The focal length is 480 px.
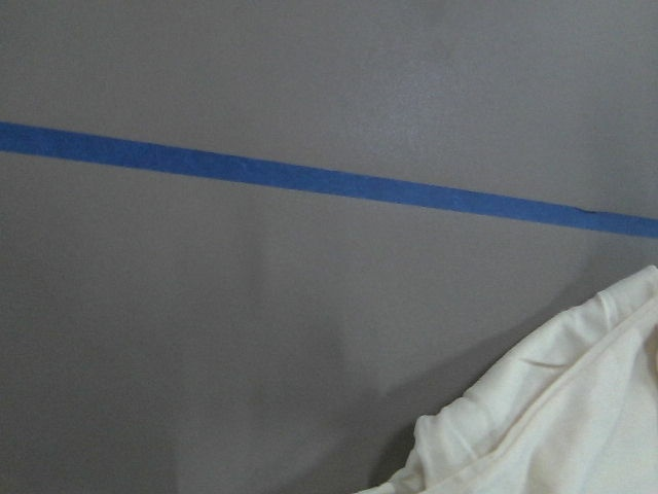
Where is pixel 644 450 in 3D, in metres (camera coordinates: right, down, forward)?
(0.135, 0.086, 0.204)

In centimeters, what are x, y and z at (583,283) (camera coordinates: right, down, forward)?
(11.4, 1.5, 21.5)

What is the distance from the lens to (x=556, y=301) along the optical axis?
0.685ft

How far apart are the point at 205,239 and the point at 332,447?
3.42 inches

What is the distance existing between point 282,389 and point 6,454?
0.279 ft

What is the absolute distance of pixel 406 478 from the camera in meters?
0.17

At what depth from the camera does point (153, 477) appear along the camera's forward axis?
153mm

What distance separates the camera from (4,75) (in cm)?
15.8

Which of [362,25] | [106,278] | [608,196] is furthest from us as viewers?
[608,196]

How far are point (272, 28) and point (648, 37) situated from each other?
206 millimetres

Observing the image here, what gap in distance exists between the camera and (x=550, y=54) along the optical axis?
0.757ft

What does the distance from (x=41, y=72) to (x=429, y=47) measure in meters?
0.15

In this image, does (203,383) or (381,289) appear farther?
(381,289)

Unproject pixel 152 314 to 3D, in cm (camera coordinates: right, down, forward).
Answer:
(-5.9, 2.2, 16.0)

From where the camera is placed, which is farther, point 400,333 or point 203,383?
point 400,333

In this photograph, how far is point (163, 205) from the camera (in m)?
0.17

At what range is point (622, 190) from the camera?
0.23 m

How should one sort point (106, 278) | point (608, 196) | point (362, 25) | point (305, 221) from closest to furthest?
point (106, 278)
point (305, 221)
point (362, 25)
point (608, 196)

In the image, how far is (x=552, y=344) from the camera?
0.20m

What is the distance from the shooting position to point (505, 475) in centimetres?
17.5

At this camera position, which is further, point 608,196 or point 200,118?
point 608,196

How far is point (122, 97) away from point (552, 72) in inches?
7.58

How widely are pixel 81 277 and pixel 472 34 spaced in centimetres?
19.2
